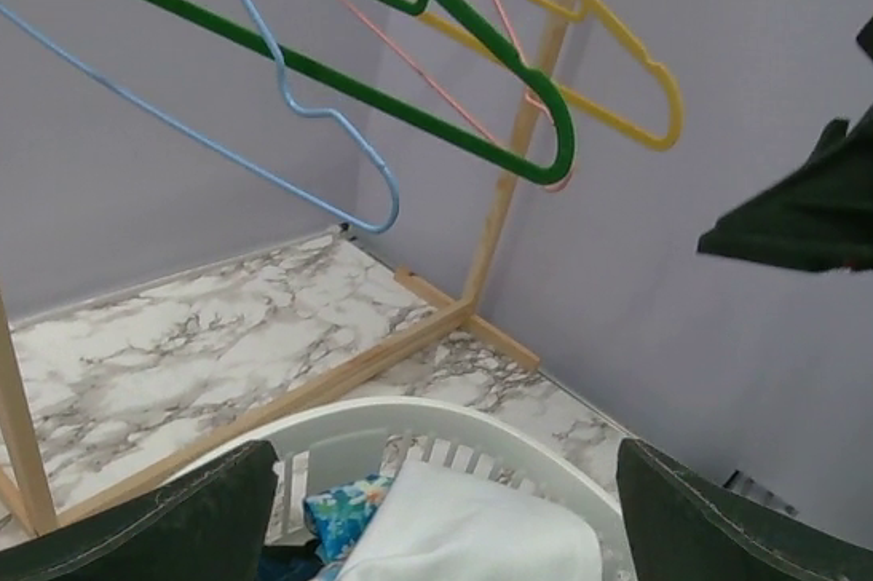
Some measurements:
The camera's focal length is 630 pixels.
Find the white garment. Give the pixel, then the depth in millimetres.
<463, 578>, 406 millimetres
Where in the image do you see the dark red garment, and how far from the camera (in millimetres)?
dark red garment not visible
